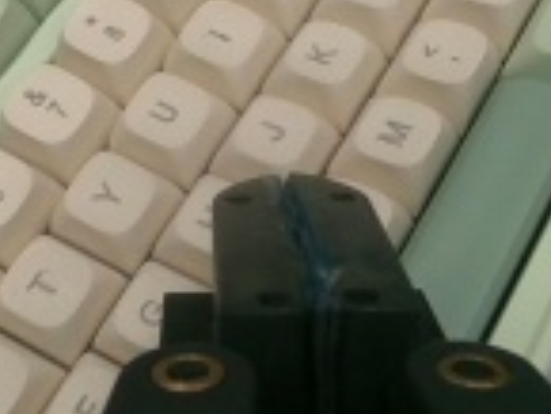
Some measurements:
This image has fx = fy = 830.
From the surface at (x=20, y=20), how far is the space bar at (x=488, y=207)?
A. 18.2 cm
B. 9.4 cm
B

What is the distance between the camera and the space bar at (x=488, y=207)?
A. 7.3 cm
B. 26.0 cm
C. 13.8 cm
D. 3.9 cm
C

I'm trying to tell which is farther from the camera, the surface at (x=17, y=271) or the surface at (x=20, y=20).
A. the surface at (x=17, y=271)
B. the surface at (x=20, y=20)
B

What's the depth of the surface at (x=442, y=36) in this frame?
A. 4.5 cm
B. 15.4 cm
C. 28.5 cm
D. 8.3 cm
B

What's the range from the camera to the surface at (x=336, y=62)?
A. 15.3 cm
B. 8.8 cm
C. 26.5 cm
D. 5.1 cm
A

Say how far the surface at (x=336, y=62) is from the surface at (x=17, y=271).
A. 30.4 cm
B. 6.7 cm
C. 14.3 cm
B

